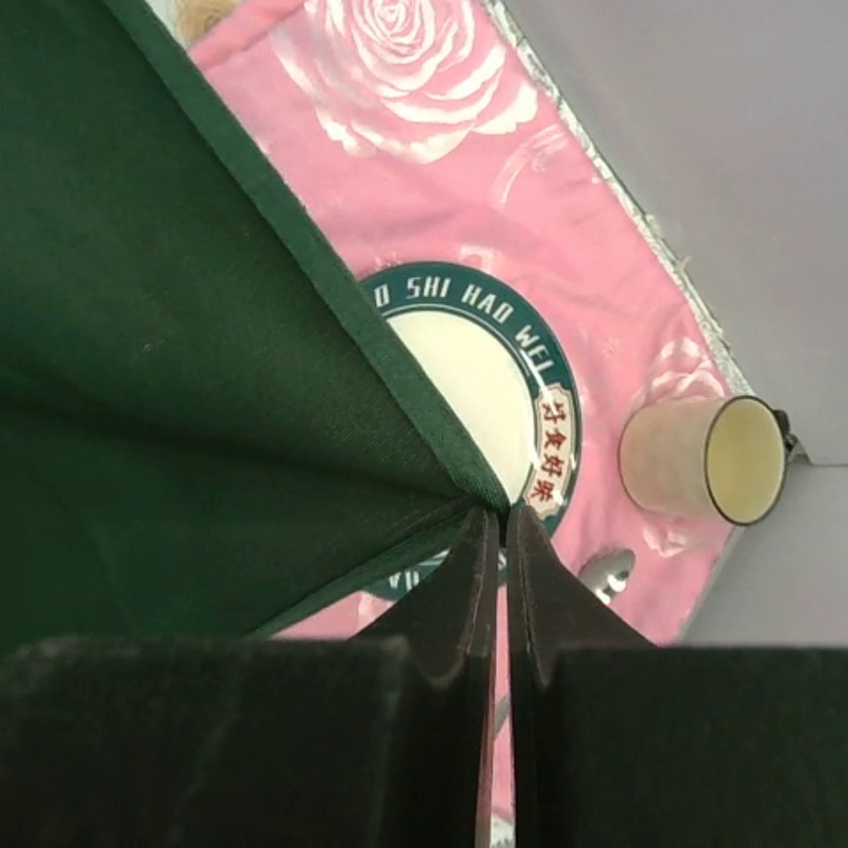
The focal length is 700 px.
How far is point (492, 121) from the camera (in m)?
0.432
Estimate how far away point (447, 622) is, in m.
0.085
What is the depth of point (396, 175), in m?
0.406
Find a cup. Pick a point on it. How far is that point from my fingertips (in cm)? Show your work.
Where the fingertips would meet: pixel (504, 521), depth ~ 14.9 cm
Cup: pixel (700, 458), depth ~ 45.1 cm
Forward = object depth - fingertip depth = 45.1 - 14.9 = 30.2 cm
Right of the fingertips ~ 12.4 cm
Down from the fingertips ~ -0.2 cm
Total distance = sqrt(forward**2 + right**2 + down**2) = sqrt(30.2**2 + 12.4**2 + (-0.2)**2) = 32.6 cm
